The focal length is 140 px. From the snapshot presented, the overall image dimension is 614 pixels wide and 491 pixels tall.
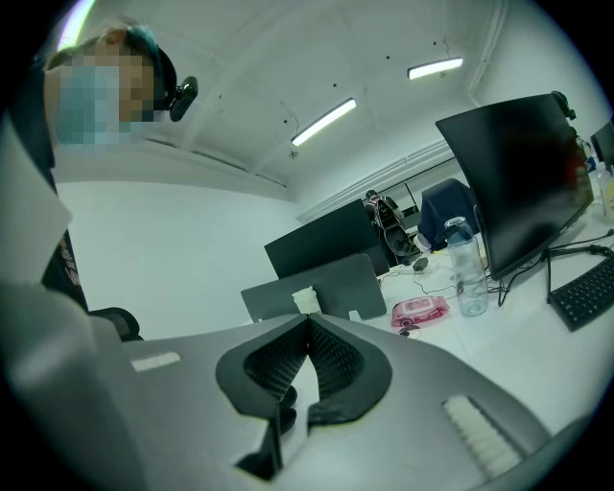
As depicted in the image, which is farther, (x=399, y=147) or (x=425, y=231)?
(x=399, y=147)

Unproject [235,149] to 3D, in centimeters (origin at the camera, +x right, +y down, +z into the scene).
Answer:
(-146.5, -189.2, 241.1)

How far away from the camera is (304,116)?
7.043ft

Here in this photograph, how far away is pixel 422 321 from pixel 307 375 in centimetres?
36.8

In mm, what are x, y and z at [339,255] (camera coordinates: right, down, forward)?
(147, 58, 691)

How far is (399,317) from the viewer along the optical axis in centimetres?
37.4

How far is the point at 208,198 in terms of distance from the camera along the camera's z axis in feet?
6.18

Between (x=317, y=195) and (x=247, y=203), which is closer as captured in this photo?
(x=247, y=203)

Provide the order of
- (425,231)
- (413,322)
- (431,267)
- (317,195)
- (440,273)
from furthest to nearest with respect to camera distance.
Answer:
1. (317,195)
2. (425,231)
3. (431,267)
4. (440,273)
5. (413,322)

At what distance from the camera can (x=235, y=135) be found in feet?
6.95

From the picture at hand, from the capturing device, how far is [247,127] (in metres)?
2.04

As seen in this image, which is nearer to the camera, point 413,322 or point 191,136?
point 413,322

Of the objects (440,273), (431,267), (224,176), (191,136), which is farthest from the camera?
(224,176)

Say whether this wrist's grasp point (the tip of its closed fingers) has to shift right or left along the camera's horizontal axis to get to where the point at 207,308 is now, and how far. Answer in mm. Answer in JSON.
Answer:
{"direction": "left", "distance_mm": 1082}

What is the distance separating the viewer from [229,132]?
2.01m

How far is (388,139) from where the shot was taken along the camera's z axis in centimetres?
243.0

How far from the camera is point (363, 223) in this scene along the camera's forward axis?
24.47 inches

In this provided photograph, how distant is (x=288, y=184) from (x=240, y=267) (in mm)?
2861

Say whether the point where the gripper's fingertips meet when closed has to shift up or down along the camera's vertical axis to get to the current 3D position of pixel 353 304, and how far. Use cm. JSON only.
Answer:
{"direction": "down", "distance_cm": 17.6}

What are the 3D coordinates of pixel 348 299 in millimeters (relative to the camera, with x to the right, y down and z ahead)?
(150, 211, 513)

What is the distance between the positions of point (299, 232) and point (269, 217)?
221.5 cm

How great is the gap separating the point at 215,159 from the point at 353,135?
2.99m

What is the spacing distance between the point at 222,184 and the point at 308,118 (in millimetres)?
1996

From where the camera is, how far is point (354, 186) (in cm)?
288.4

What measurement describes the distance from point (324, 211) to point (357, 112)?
88.82 inches

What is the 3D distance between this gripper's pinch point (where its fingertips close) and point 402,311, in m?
0.45

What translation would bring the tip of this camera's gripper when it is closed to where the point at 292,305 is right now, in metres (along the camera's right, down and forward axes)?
(-0.073, 0.244, 0.551)
